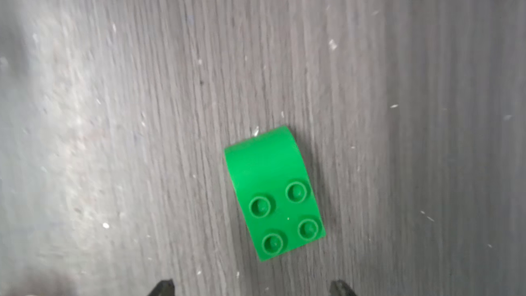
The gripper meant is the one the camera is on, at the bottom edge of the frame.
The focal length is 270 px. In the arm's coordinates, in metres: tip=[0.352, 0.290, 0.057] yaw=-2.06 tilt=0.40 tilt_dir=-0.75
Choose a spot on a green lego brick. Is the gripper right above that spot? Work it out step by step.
Green lego brick: pixel (264, 161)
Where the gripper would land: (249, 238)
Gap right in the picture ≈ 0.004 m
Gap up in the picture ≈ 0.041 m
Picture right, in the arm's axes = (cos(yaw), sin(yaw)) = (cos(-2.06), sin(-2.06)) = (-0.470, -0.883)
Picture up, in the arm's axes = (-sin(yaw), cos(yaw)) = (0.883, -0.470)
Move = gap right * picture right + gap up * picture up = 0.004 * (-0.470, -0.883) + 0.041 * (0.883, -0.470) = (0.034, -0.023) m
New position = tip + move = (0.352, 0.290) + (0.034, -0.023) = (0.386, 0.267) m
Distance to move = sqrt(0.034^2 + (-0.023)^2) = 0.041 m
Lined up (within 0.02 m)? 0.041 >= 0.02, so no
